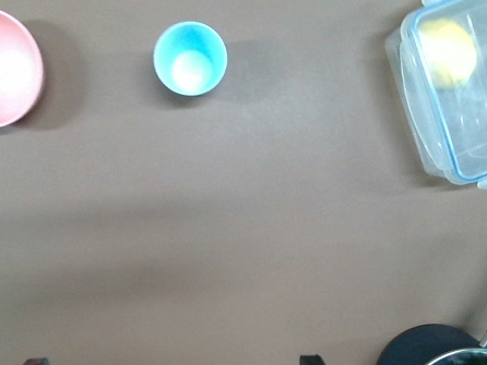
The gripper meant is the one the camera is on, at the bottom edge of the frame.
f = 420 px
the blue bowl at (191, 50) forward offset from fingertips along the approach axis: 38.0 cm
